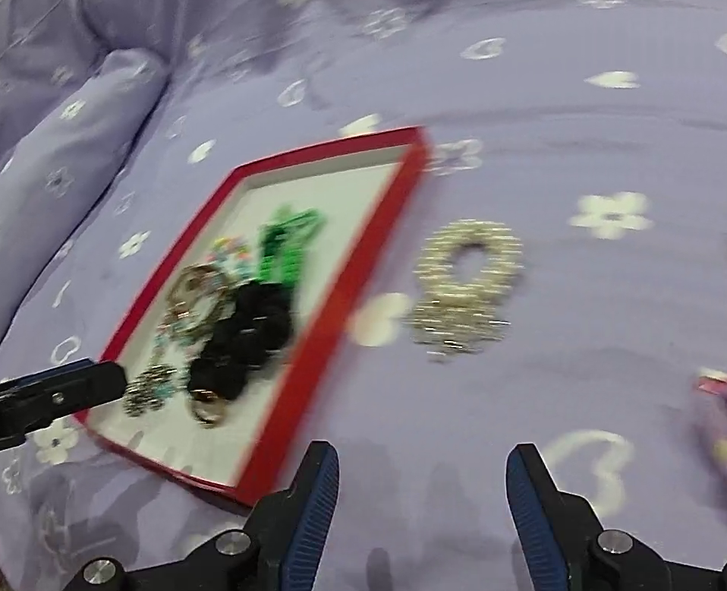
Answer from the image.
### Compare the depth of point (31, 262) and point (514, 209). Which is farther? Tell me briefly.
Point (31, 262).

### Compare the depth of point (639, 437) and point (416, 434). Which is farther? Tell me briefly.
Point (416, 434).

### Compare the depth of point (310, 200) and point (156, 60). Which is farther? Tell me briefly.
Point (156, 60).

